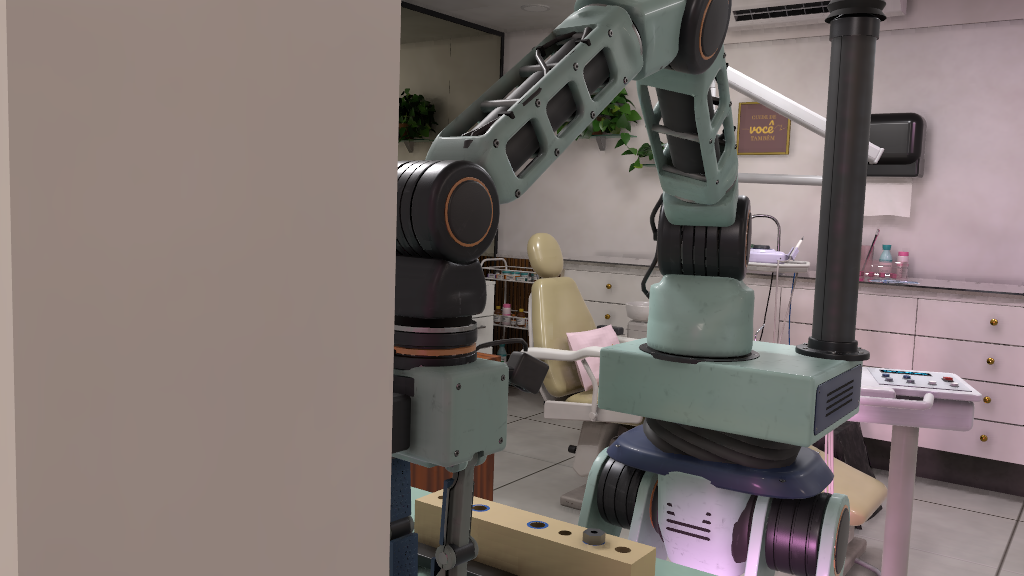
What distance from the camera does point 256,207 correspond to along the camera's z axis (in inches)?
7.77

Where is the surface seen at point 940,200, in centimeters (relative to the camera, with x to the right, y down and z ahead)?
(210.2, -42.9, 422.3)

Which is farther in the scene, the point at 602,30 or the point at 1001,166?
the point at 1001,166

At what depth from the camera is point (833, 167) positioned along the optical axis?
1066mm

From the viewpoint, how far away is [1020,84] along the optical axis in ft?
13.121

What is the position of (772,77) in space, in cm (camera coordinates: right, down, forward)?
(141.2, -114.1, 466.7)

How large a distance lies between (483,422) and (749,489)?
0.618 m

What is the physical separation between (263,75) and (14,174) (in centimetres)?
6.0

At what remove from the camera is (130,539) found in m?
0.178

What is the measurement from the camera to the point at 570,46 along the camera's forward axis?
0.656m

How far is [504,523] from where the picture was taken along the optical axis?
0.824 m

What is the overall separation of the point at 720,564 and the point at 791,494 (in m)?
0.148

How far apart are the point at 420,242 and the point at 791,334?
392.2cm

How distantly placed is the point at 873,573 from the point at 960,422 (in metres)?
1.096

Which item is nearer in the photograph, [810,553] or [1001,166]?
[810,553]

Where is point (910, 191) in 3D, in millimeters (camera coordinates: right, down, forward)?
(1954, -473, 4222)

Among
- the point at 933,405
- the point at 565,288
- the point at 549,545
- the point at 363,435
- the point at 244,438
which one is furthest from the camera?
the point at 565,288

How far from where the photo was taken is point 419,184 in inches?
20.94

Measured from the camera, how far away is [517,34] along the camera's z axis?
561.9cm

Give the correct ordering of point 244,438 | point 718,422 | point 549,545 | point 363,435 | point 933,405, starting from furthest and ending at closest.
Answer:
point 933,405 → point 718,422 → point 549,545 → point 363,435 → point 244,438

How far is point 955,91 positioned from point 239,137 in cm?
462.8

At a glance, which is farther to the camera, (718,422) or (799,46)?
(799,46)

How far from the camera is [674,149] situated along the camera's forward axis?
3.024 feet
